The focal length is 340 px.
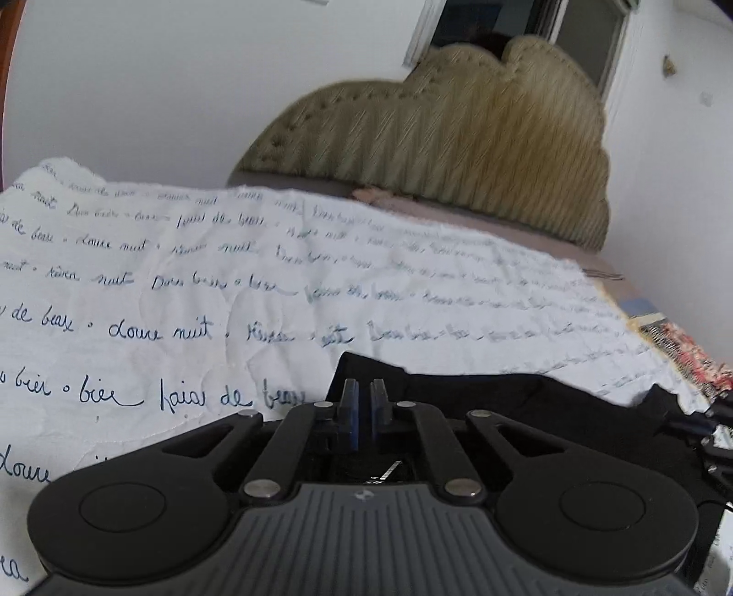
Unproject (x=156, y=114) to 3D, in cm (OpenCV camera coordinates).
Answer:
(-51.6, -47.6, 64.4)

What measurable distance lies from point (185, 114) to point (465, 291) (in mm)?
775

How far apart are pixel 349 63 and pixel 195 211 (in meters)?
0.67

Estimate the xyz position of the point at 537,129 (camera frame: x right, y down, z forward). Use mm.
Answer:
(673, -683, 1075)

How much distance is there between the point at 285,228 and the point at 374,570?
1.458 ft

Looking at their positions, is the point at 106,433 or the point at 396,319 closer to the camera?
the point at 106,433

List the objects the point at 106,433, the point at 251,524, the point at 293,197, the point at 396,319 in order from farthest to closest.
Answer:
1. the point at 293,197
2. the point at 396,319
3. the point at 106,433
4. the point at 251,524

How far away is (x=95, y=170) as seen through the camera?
0.64 m

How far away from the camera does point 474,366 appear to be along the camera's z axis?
352 mm

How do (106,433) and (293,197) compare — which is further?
(293,197)

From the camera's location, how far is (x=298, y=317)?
323 mm

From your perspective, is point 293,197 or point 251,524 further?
point 293,197

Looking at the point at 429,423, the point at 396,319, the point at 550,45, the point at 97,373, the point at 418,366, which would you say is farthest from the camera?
the point at 550,45

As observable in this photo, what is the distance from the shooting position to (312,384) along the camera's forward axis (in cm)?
26.5

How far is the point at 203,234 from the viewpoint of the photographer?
1.230 feet

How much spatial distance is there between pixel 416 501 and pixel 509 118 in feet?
4.19

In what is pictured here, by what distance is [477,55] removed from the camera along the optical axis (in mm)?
821

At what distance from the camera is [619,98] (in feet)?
3.94

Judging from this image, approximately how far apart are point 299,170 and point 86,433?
2.746 ft

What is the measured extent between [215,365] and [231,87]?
30.30 inches

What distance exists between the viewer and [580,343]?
19.41 inches

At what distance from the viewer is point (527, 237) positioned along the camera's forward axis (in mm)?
1286

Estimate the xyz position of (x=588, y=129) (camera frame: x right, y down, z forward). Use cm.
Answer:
(105.7, -82.6, 118.8)
